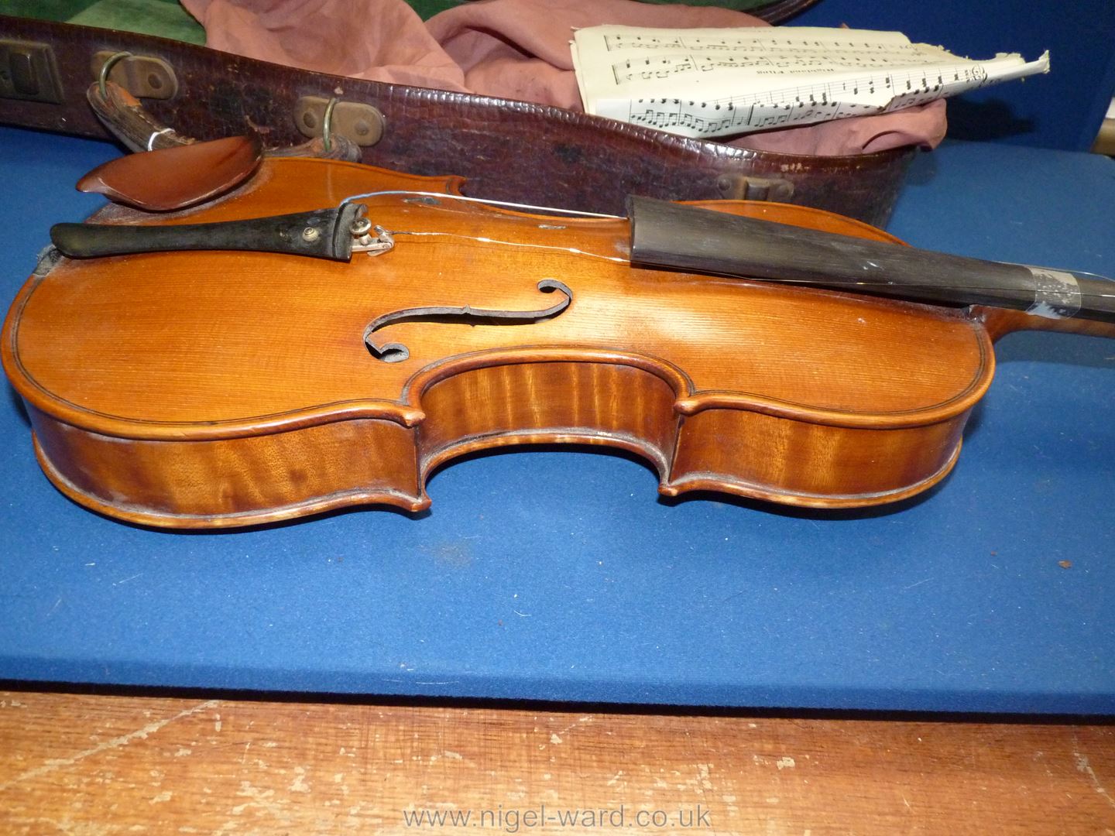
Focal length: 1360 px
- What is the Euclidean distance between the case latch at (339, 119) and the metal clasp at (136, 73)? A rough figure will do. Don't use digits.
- one hundred one millimetres
